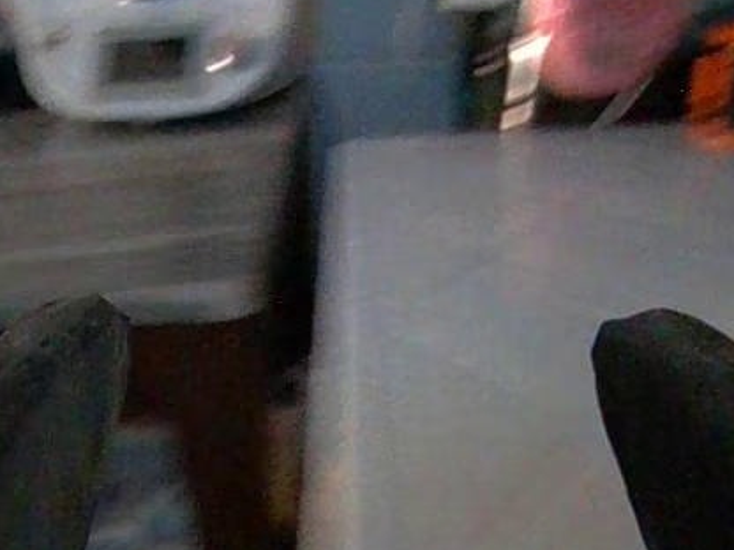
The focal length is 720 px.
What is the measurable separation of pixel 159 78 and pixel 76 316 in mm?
636

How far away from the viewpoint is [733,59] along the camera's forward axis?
57.5cm

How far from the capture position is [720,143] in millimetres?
553

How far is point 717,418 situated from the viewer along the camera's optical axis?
0.077 meters

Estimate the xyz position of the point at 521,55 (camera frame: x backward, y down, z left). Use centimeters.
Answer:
(-63.7, -18.7, -12.9)

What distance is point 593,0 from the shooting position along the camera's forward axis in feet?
1.810

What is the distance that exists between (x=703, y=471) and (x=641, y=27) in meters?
0.556

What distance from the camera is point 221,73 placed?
2.186 ft

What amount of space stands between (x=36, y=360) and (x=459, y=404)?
202 mm

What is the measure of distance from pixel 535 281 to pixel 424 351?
0.085 metres

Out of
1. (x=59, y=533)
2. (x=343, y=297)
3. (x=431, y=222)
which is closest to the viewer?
(x=59, y=533)

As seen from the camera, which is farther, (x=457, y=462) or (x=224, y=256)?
(x=224, y=256)

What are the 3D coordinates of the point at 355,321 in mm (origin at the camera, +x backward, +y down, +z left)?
(-324, 21, 6)

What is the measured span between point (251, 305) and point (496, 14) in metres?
0.501

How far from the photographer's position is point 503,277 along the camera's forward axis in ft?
1.173

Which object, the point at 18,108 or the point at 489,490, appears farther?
the point at 18,108

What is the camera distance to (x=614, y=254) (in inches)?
14.79

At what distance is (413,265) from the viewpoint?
1.241 feet

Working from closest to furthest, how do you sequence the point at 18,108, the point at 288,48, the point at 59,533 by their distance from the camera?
the point at 59,533, the point at 288,48, the point at 18,108

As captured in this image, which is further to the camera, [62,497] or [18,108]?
[18,108]

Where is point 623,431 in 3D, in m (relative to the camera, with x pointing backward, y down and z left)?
(-0.097, 0.020, -0.033)

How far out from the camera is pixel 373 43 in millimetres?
918
